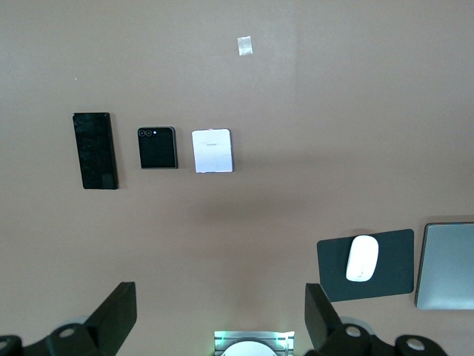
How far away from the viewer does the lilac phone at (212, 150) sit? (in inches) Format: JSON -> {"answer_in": 22.4}
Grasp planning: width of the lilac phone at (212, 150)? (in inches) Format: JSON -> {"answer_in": 3.0}
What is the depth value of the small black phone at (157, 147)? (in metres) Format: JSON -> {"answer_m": 0.572}
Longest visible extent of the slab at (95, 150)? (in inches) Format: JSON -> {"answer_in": 6.2}
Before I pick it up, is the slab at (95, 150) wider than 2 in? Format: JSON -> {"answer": true}
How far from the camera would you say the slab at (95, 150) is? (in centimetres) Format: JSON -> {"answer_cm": 57.8}
